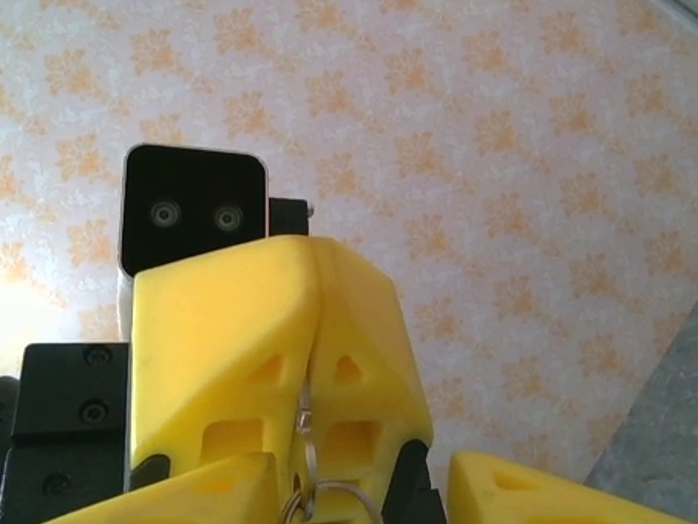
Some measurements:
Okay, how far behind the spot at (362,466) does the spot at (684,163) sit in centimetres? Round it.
approximately 60 centimeters
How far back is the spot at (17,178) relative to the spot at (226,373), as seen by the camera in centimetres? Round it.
approximately 58 centimeters
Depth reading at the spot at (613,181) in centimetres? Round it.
approximately 70 centimeters
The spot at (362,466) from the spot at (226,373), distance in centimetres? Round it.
approximately 3 centimeters
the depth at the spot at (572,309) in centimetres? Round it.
approximately 70 centimeters
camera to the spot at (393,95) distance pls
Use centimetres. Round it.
approximately 68 centimeters
